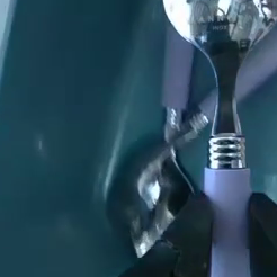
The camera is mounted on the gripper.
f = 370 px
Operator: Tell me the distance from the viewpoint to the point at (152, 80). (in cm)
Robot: 19.0 centimeters
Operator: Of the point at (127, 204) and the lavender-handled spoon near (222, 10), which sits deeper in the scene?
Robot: the point at (127, 204)
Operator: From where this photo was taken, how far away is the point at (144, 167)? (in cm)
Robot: 19.1 centimeters
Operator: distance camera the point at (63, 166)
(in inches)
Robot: 7.2 inches
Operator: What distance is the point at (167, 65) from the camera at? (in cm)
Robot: 18.3 centimeters
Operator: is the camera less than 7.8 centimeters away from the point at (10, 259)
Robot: no
